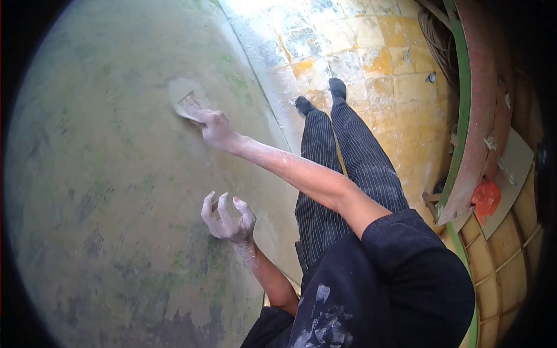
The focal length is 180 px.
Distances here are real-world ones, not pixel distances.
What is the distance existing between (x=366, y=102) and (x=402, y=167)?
2.271 feet

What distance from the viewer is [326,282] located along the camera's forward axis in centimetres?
23.2

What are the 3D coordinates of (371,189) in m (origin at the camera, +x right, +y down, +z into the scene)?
(0.272, 0.020, 0.459)

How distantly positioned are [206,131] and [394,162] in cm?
142.7

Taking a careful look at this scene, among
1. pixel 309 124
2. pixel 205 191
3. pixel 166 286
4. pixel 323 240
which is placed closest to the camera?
pixel 166 286

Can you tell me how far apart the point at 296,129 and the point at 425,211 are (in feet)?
5.81

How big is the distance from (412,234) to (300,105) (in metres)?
0.99

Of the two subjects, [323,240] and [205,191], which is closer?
[205,191]

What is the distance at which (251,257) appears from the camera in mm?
361

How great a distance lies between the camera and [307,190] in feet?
1.11

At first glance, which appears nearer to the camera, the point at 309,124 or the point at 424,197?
the point at 309,124

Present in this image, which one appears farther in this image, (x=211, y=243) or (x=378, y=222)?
(x=211, y=243)

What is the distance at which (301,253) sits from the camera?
1.741ft

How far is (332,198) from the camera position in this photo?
315 mm

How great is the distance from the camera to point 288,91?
3.148 feet

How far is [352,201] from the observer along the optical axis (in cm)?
27.3

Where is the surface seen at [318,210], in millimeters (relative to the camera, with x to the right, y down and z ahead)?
(129, 84, 536)

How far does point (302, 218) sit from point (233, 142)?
0.36m

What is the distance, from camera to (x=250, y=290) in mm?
402

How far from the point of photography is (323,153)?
0.79 m

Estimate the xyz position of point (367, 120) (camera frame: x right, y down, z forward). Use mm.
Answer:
(605, -415, 1033)

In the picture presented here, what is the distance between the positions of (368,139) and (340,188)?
0.47 m

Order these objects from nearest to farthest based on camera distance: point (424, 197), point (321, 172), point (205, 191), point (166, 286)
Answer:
point (166, 286), point (321, 172), point (205, 191), point (424, 197)
